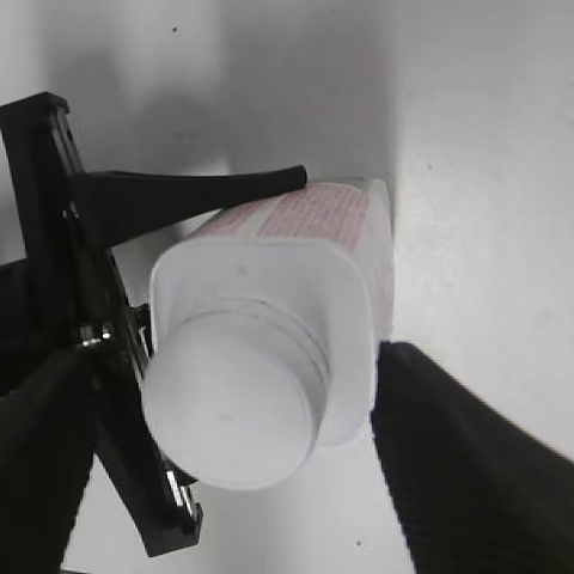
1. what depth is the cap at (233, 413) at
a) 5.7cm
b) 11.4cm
b
